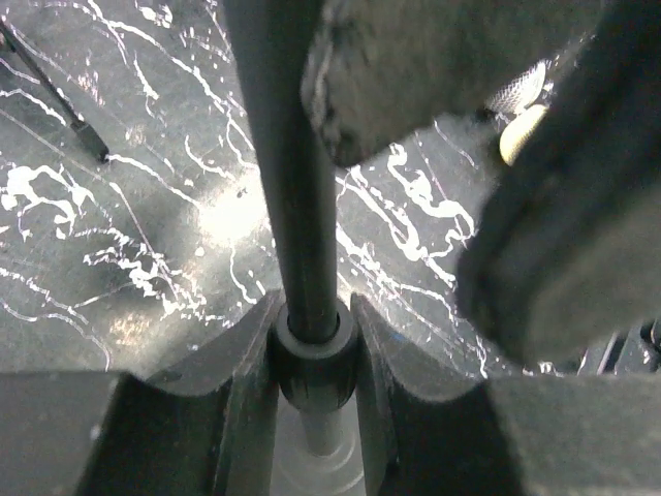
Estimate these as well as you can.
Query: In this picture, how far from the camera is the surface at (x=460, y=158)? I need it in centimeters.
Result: approximately 32.9 centimetres
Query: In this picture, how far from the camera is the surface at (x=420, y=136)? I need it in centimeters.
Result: approximately 32.0 centimetres
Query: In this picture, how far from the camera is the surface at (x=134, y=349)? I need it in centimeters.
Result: approximately 22.5 centimetres
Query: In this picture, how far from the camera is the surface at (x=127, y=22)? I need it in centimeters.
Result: approximately 25.8 centimetres
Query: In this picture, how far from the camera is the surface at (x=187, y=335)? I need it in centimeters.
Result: approximately 23.6 centimetres
